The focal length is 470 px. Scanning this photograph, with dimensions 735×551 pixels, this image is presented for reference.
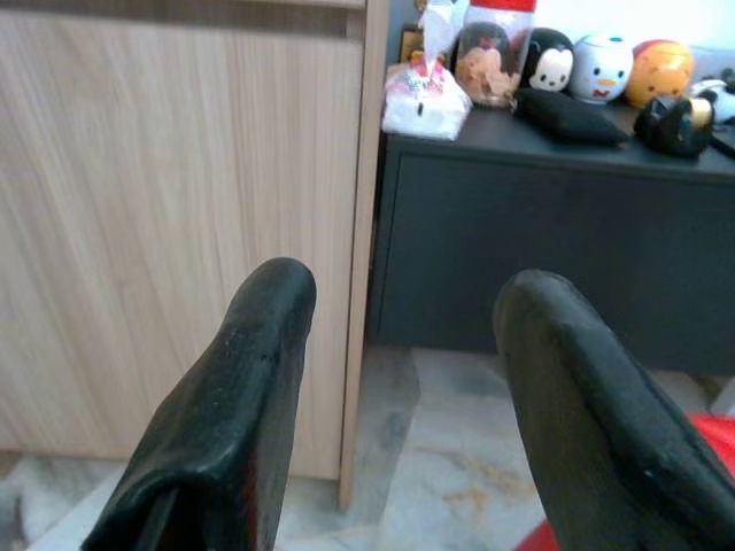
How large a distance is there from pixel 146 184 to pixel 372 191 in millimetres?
204

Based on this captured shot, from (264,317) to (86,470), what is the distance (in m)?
0.877

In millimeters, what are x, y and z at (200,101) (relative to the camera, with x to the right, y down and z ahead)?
(-135, -142, 370)

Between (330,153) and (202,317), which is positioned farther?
(202,317)

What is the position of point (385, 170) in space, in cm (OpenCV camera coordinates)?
(2.0, -13.4, 57.5)

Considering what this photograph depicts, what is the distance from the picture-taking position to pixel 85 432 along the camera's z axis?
2.170 feet

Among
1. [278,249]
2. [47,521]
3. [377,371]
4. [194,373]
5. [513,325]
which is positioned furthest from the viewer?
[377,371]

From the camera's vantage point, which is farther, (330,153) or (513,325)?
(330,153)

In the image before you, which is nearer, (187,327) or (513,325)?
(513,325)

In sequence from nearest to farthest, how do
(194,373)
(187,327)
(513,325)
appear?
(194,373) < (513,325) < (187,327)

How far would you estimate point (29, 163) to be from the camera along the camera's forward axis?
0.412 m

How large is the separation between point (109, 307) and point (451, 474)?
617 millimetres

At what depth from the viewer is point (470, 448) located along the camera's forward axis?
2.839ft

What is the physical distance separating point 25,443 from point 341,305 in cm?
55.7

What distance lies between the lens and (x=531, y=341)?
8.6 centimetres

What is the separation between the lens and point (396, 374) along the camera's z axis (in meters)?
0.998

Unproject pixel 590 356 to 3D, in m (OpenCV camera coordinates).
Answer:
(0.033, 0.012, 0.069)

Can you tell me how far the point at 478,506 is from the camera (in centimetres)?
77.5

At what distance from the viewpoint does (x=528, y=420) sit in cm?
8.9

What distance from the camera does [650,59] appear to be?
788 millimetres

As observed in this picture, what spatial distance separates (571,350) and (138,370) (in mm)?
602

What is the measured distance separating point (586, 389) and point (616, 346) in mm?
11

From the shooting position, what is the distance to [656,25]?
0.827 metres
